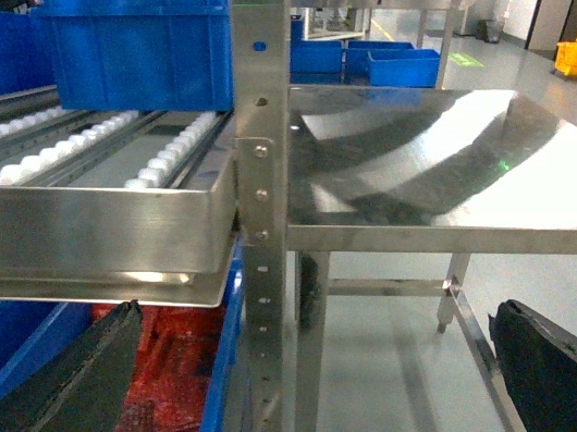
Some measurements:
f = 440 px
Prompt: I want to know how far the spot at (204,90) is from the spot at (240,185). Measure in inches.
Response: ~14.7 inches.

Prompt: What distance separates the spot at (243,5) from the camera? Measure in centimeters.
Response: ~36.1 centimeters.

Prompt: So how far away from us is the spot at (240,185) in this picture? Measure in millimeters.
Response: ~444 millimeters.

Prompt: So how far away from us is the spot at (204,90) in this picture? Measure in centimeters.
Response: ~75.3 centimeters.

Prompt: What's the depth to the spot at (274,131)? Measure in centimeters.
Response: ~41.6 centimeters.

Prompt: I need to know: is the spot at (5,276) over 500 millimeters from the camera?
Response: Nope.

